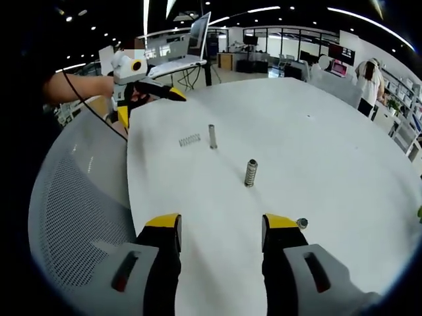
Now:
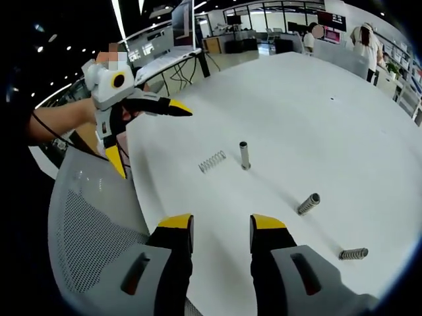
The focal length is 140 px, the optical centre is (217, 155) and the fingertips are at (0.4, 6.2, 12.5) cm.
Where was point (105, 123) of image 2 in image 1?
[121, 93]
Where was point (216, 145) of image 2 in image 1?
[195, 129]
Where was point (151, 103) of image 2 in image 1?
[157, 87]
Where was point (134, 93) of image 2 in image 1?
[145, 79]
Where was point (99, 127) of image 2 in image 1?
[115, 94]
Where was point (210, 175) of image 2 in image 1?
[185, 149]
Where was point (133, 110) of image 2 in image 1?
[141, 92]
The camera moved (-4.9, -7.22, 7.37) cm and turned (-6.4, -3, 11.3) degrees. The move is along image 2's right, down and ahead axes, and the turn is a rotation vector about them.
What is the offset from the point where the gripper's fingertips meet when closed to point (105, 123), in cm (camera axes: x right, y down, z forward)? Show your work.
In image 1: (121, 93)
Lens distortion: too large to triangulate
Estimated depth ≈ 15.7 cm
Right of the camera ≈ -16.7 cm
Down from the camera ≈ -4.9 cm
From the fingertips = (right, down, depth) − fingertips = (-16.7, -4.9, 15.7) − (0.4, 6.2, 12.5) = (-17.1, -11.1, 3.2) cm
Between the fingers? no
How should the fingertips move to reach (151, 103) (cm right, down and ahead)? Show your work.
In image 1: (157, 87)
Lens distortion: too large to triangulate
Estimated depth ≈ 22.0 cm
Right of the camera ≈ -11.7 cm
Down from the camera ≈ -9.5 cm
From the fingertips = (right, down, depth) − fingertips = (-11.7, -9.5, 22.0) − (0.4, 6.2, 12.5) = (-12.1, -15.7, 9.5) cm
Between the fingers? no
